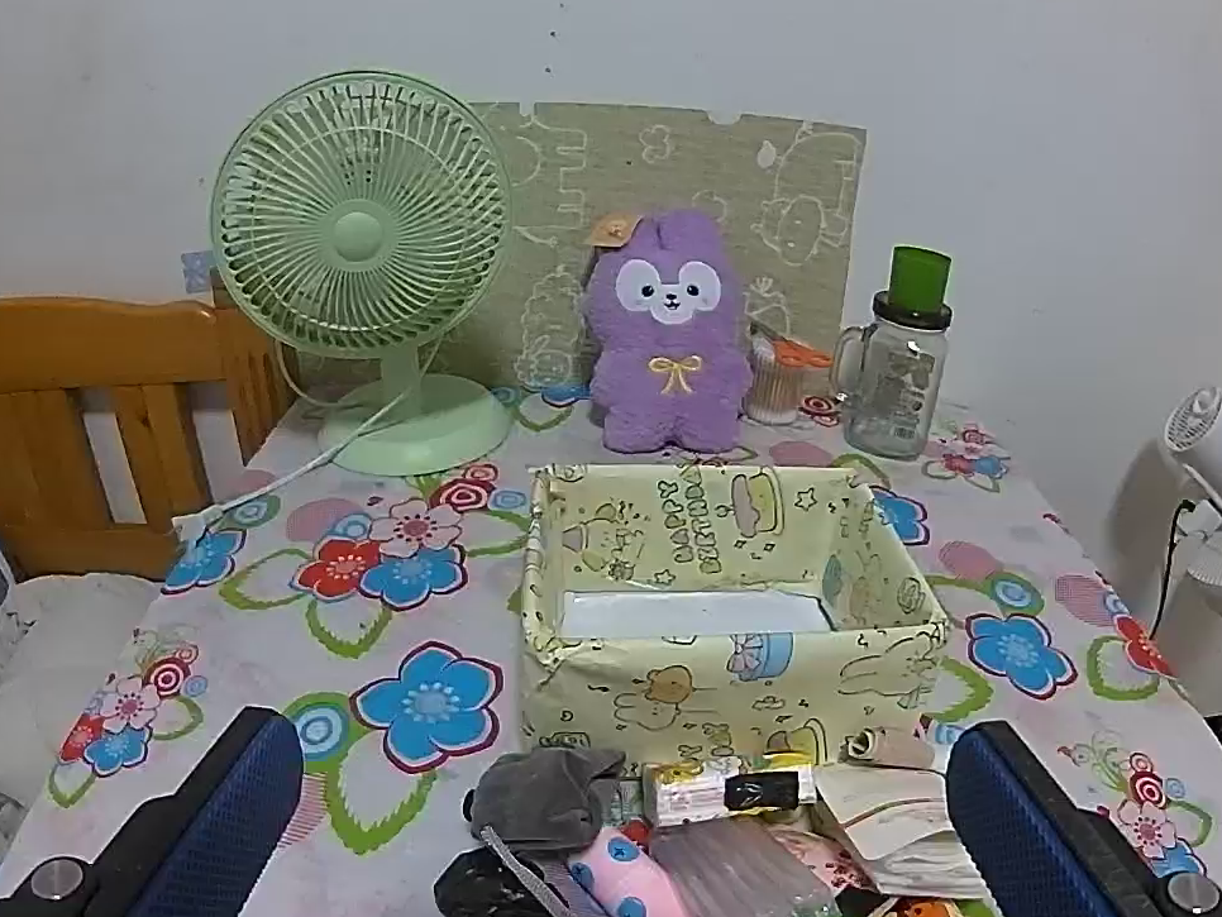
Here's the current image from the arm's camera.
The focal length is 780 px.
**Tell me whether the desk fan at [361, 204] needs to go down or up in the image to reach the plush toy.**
down

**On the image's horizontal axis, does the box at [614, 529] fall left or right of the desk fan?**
right

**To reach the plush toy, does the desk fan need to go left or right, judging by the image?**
right

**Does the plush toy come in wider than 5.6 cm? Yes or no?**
yes

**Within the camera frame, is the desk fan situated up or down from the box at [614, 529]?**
up

